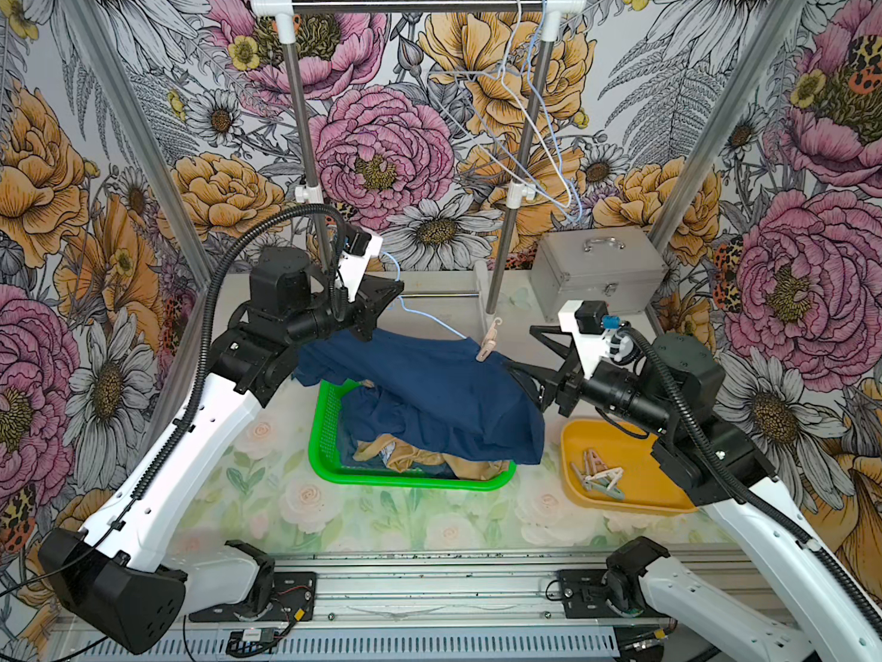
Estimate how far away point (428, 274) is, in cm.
128.9
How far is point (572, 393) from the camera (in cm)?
54.3
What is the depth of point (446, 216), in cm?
113.3
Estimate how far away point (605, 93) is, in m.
0.911
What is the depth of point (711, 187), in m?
0.992
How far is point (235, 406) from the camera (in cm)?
46.2
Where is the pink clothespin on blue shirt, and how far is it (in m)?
(595, 462), 0.887 m
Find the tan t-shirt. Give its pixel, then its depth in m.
(398, 458), 0.804 m
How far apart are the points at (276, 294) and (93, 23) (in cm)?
69.4
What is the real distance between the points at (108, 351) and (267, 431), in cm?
33.8
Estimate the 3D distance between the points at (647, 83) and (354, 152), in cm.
60.7
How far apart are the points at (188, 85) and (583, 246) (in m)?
0.912
